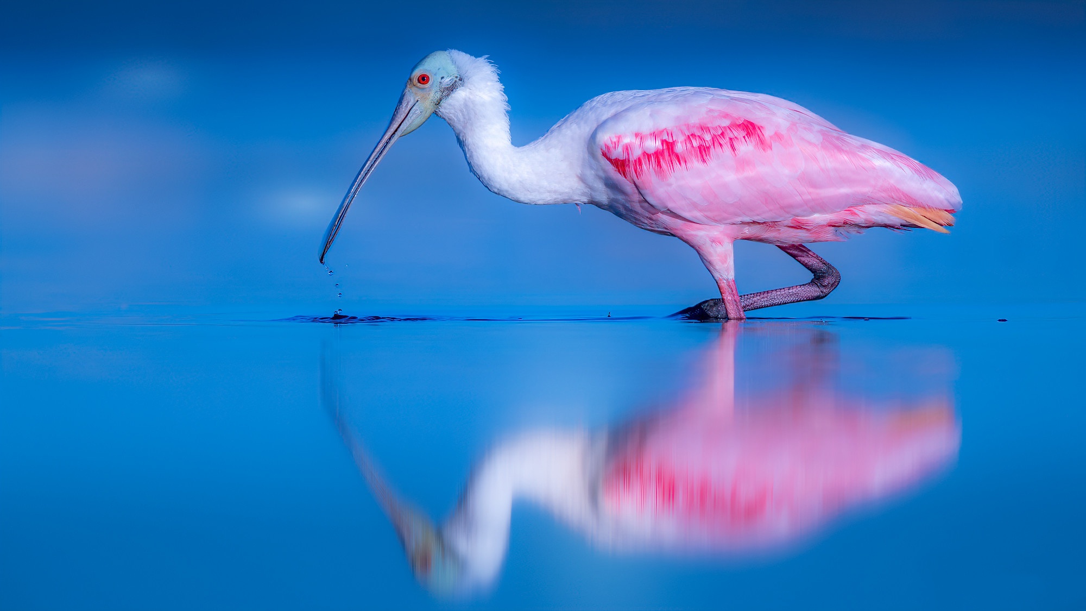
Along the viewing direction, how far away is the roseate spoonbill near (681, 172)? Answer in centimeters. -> Estimated at 104.0 cm.
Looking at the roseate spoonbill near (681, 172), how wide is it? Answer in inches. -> Close to 8.0 in.
